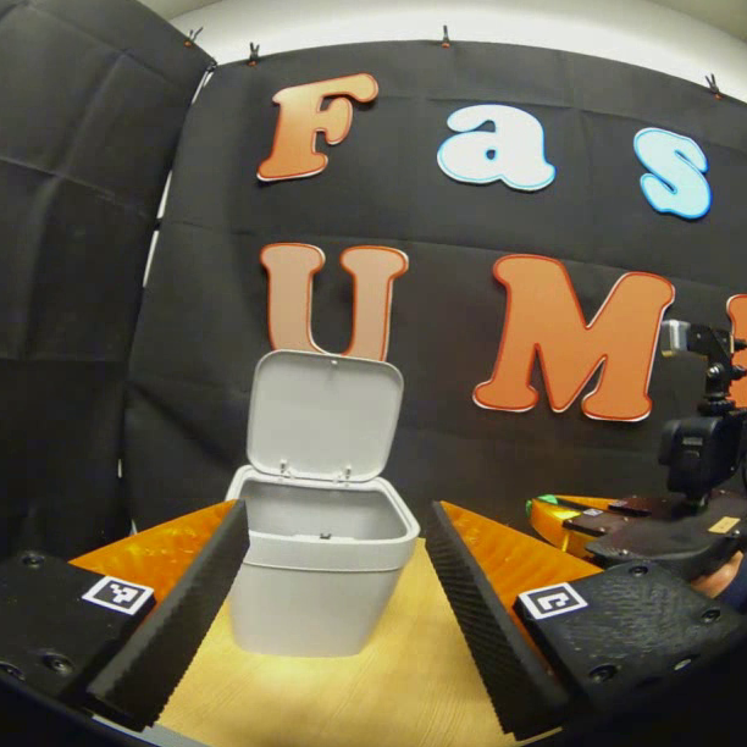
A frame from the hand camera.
Q: Does the lid near x=325, y=396 measure less than 20in in width? Yes or no?
A: yes
Q: Looking at the picture, is the white desktop bin near x=331, y=521 down or up from the lid near x=325, y=396? Just say which.
A: down
